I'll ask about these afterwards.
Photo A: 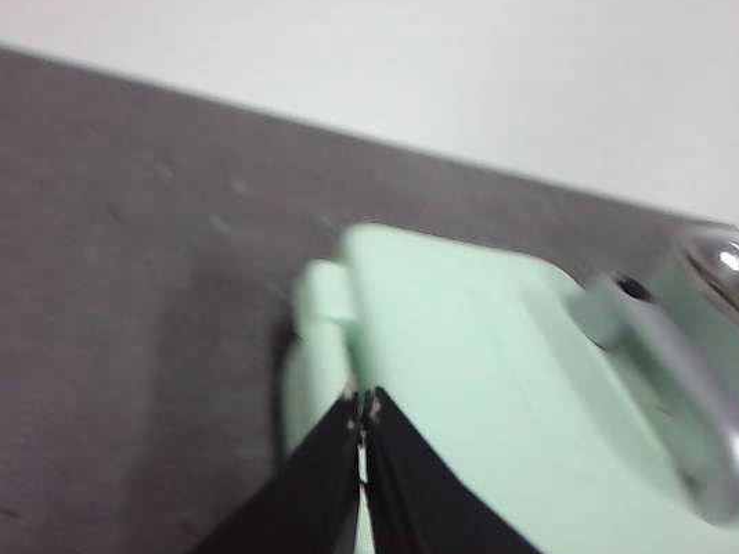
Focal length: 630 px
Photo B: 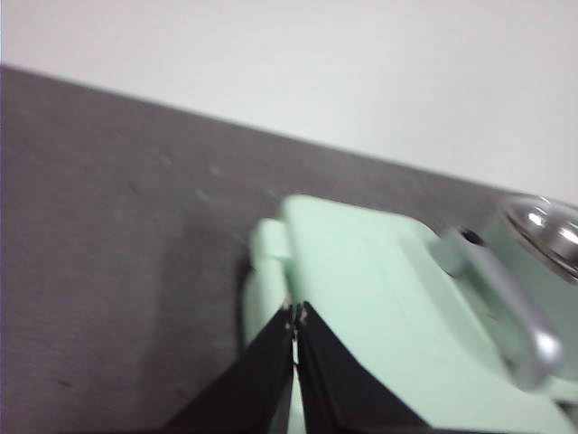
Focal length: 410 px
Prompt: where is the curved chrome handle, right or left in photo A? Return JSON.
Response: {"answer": "right"}

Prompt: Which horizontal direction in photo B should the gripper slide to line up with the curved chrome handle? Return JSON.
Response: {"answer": "right"}

